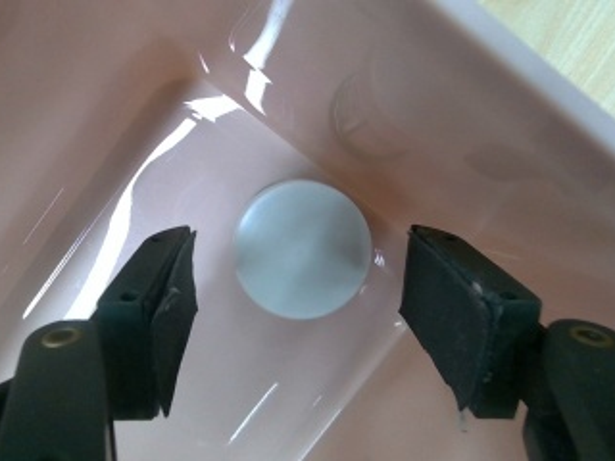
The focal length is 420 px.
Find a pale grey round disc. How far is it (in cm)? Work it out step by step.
Position in the image: (304, 250)
Endpoints: (302, 179), (302, 317)
Size in the image = 317 − 179 = 138 px
Physical size ≈ 5.5 cm
Depth = focal length × physical size / size in the image = 420 × 5.5 / 138 = 16.7 cm
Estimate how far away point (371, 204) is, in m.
0.172
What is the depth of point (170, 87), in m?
0.166
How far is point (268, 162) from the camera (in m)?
0.171
